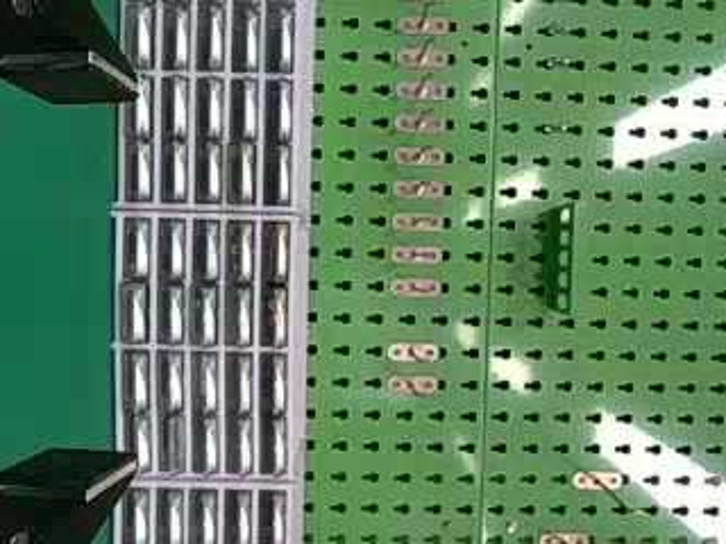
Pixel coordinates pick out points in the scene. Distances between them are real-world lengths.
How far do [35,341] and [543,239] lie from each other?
26.06 inches

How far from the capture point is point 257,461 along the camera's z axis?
2.012 feet

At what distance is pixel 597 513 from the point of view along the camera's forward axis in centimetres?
75.9

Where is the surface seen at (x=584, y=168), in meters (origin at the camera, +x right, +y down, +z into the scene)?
(0.340, -0.159, 0.746)

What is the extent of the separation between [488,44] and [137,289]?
0.610 m

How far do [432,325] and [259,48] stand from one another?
451 millimetres

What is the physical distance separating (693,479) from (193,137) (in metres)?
0.892

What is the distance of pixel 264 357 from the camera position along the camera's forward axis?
1.990 feet

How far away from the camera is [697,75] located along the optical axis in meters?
0.742

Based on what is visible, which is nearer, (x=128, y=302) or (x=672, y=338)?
(x=128, y=302)

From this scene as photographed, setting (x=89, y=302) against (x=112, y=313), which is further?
(x=112, y=313)

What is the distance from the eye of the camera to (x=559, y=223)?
714 millimetres

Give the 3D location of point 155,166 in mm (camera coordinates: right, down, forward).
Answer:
(-249, -127, 592)

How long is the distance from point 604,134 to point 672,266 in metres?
0.231

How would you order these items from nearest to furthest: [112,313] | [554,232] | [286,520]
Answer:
[112,313]
[286,520]
[554,232]

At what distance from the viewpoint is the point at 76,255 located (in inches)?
20.26

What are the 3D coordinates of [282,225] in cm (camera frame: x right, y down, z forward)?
(-9.7, -5.6, 59.6)

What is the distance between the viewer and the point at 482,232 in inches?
29.50

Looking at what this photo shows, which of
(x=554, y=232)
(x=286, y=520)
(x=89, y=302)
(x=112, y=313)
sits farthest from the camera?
(x=554, y=232)

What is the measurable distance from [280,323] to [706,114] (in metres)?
0.718

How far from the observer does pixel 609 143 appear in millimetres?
745

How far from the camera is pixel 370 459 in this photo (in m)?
0.760
